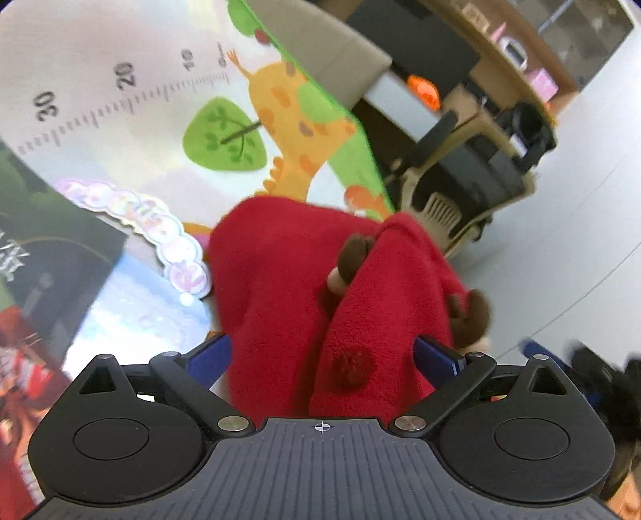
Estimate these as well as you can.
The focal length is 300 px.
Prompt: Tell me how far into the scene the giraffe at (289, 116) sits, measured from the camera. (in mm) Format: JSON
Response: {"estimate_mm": 510}

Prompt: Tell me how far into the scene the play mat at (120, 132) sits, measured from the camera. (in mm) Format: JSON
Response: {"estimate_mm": 238}

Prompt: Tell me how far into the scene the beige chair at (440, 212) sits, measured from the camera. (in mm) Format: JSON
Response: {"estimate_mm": 1085}

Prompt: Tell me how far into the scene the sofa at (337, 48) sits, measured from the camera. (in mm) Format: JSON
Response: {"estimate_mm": 976}

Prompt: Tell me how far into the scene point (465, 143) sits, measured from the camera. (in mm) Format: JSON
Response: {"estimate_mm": 874}

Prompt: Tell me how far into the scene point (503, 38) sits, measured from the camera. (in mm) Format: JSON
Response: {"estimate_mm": 1113}

